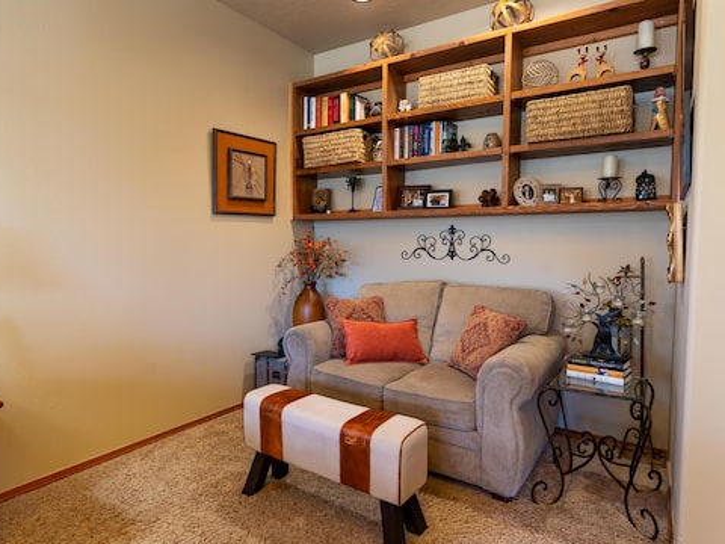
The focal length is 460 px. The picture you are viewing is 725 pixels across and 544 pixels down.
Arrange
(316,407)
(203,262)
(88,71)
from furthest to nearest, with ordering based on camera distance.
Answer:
(203,262)
(88,71)
(316,407)

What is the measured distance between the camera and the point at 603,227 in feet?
8.89

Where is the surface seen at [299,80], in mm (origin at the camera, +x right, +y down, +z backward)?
(-501, -1530, -3689)

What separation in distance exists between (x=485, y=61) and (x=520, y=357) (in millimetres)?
2017

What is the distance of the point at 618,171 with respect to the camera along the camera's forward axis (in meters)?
2.64

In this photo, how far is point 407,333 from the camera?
2.91m

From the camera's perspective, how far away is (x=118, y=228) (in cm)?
261

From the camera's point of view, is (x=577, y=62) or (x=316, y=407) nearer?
(x=316, y=407)

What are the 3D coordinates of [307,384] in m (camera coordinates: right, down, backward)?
(-0.34, 0.69, -2.82)

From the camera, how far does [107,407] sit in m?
2.59

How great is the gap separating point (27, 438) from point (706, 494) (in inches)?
113

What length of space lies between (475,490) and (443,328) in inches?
39.0

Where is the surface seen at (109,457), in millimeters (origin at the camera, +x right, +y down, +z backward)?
(-1414, 1035, -2579)

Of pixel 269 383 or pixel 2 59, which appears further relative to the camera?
pixel 269 383

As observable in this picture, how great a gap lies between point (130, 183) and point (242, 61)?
4.12 ft

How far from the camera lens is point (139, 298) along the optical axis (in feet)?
8.96

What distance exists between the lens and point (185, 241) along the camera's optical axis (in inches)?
117

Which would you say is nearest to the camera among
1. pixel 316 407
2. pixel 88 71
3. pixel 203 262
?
pixel 316 407

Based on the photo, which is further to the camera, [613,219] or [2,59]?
[613,219]

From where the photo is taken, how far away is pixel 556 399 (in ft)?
8.46

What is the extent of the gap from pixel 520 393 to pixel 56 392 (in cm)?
231

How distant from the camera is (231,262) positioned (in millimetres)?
3286

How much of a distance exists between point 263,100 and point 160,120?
887mm
